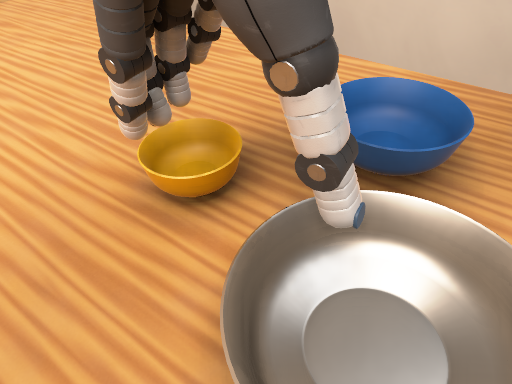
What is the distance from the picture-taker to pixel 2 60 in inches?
23.41

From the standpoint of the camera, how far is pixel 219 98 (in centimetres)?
47.2

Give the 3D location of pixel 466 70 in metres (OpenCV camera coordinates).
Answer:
(0.619, -0.357, 1.112)

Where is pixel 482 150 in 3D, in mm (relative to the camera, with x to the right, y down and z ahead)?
(222, -41, 371)

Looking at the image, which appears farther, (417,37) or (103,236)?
(417,37)

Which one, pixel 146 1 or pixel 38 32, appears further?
pixel 38 32

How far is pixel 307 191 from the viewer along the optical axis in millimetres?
336

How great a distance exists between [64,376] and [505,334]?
252mm

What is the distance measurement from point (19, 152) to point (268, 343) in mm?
342

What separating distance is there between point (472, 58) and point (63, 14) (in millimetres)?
1060

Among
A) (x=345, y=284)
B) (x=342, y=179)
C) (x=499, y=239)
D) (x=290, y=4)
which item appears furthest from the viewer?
(x=345, y=284)

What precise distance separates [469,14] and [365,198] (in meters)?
1.052

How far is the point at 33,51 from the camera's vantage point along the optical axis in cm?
61.8

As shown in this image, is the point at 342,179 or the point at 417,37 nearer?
the point at 342,179

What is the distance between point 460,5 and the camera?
1033mm

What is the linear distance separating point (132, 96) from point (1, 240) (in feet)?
0.575

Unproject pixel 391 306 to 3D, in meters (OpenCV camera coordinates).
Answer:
(0.086, 0.073, 0.241)

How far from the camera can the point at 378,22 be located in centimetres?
119.4

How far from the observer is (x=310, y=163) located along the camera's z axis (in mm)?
177

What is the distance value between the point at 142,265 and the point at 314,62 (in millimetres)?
202

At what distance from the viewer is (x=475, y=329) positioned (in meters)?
0.218

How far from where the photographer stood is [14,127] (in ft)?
1.441

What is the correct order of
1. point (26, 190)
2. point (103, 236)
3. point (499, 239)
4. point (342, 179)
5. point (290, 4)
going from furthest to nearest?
point (26, 190), point (103, 236), point (499, 239), point (342, 179), point (290, 4)
